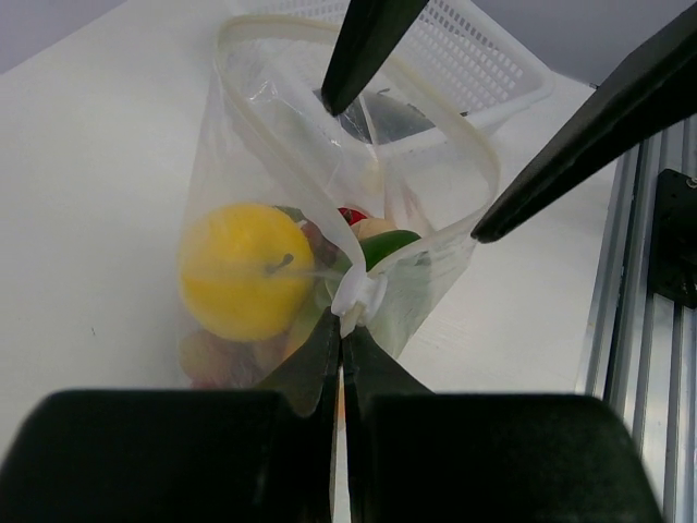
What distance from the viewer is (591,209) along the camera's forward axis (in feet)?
1.629

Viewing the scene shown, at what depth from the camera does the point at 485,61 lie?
1.641 ft

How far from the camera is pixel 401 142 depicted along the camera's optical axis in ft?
1.202

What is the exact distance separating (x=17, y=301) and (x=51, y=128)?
211 millimetres

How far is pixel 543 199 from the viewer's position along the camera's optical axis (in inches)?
3.78

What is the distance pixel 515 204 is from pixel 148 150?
45.5 centimetres

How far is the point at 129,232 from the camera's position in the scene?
404 millimetres

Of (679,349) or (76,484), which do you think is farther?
(679,349)

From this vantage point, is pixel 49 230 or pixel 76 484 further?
pixel 49 230

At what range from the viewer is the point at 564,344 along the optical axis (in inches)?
15.72

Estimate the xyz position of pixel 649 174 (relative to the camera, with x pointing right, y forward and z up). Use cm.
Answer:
(38.5, 53.9, 11.6)

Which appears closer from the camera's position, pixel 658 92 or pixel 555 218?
pixel 658 92

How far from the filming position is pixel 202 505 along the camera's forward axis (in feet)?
0.092

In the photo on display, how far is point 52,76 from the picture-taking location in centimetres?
49.6

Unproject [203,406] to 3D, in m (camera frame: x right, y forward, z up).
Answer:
(-0.011, 0.033, -0.011)

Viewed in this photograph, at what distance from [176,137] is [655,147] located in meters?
0.616

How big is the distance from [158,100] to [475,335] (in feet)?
1.454

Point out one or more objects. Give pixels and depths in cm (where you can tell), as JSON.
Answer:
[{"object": "yellow lemon", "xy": [245, 272], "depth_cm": 22.7}, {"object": "pale zipper", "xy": [453, 125]}, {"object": "slider", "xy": [359, 292], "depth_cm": 12.1}]
